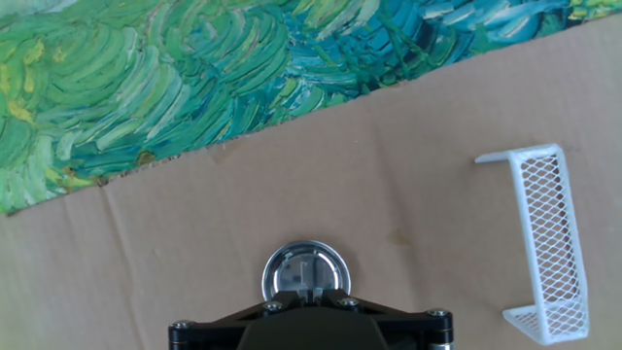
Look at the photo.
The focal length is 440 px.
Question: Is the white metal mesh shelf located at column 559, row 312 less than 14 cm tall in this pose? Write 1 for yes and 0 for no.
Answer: 1

